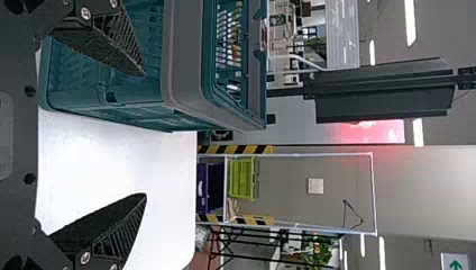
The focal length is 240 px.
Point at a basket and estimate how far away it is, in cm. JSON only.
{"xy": [149, 101], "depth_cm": 27.3}
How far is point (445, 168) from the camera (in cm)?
183.9
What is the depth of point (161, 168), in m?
0.565
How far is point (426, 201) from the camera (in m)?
1.847
